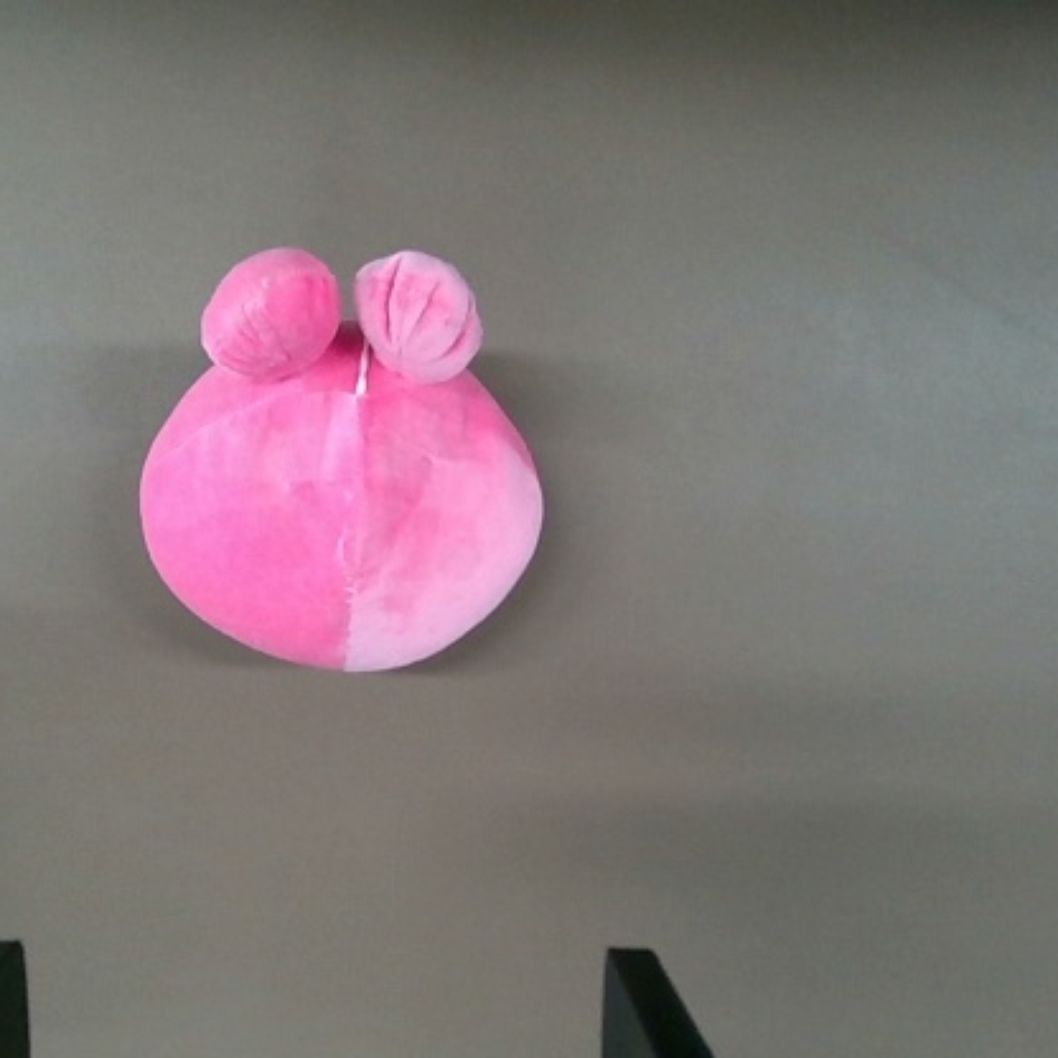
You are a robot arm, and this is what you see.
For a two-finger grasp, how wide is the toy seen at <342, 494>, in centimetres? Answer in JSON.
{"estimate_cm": 17.6}
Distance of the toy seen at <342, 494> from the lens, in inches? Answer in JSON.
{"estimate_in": 16.0}
